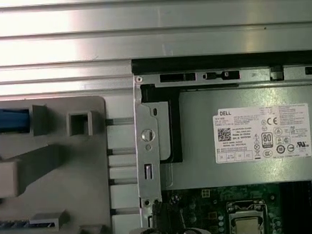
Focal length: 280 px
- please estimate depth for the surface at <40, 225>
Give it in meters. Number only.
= 0.347
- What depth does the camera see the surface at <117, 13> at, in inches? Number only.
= 14.7
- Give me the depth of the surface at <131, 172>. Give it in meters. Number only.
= 0.378
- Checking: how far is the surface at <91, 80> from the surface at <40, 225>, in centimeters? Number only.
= 19.1
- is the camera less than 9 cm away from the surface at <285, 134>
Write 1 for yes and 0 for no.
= 0
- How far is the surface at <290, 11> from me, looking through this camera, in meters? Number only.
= 0.385
